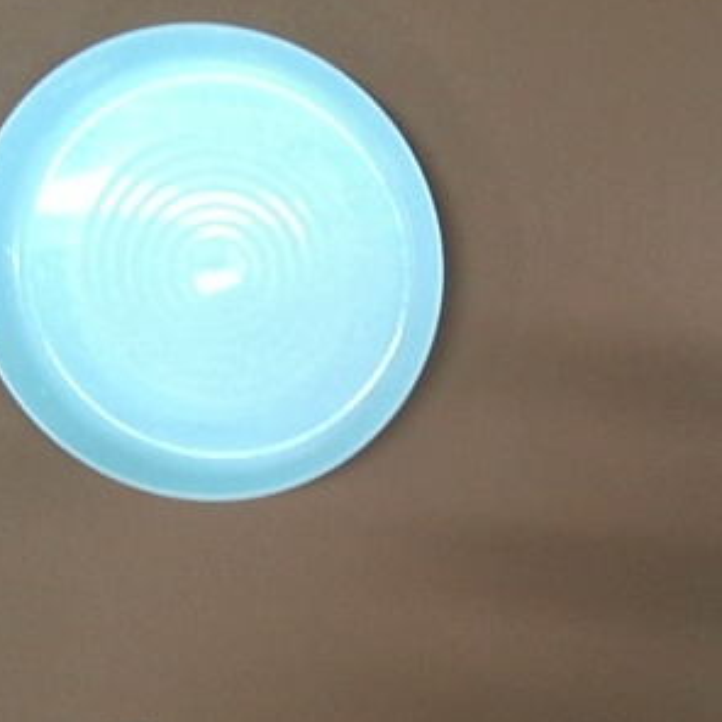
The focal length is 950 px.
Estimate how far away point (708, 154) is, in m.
0.398
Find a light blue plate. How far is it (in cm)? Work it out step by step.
Position in the image: (206, 237)
Edge pixels: (204, 25), (204, 498)
Apparent size = 498 - 25 = 473 px
Physical size ≈ 18.6 cm
Depth = focal length * physical size / apparent size = 950 * 18.6 / 473 = 37.4 cm
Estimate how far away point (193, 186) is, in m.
0.379
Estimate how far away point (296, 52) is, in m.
0.362
